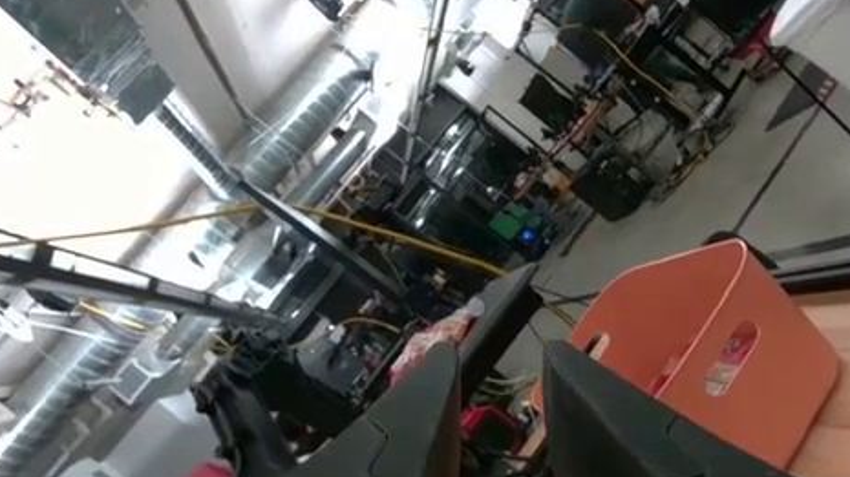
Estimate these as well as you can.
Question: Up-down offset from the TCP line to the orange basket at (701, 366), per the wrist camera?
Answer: Down: 6.2 inches

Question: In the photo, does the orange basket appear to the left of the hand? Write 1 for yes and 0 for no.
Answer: 0

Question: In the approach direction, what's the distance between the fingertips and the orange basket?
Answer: 10.4 inches

